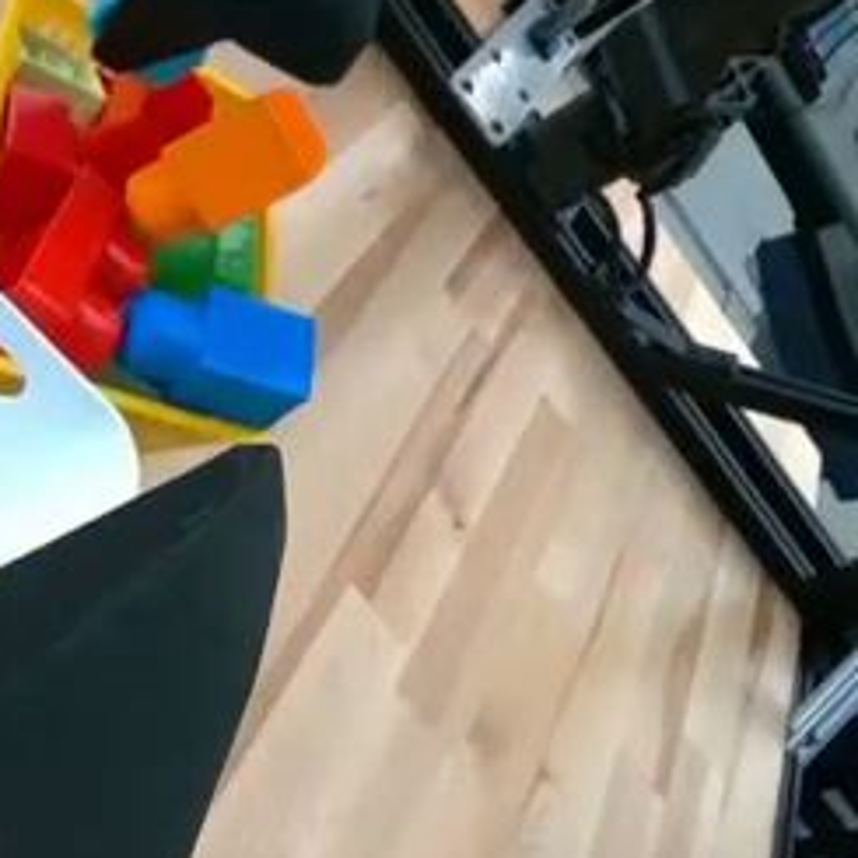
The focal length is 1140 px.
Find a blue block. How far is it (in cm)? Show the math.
Position in the image: (218, 348)
Opposite edges: (127, 322), (310, 382)
Size in pixels = √((310 − 127)² + (382 − 322)²) = 193 px
Real size ≈ 5.9 cm
Distance = focal length × real size ÷ size in pixels = 1140 × 5.9 ÷ 193 = 34.8 cm
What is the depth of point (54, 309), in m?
0.32
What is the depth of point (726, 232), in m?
3.10
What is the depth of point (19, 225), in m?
0.35
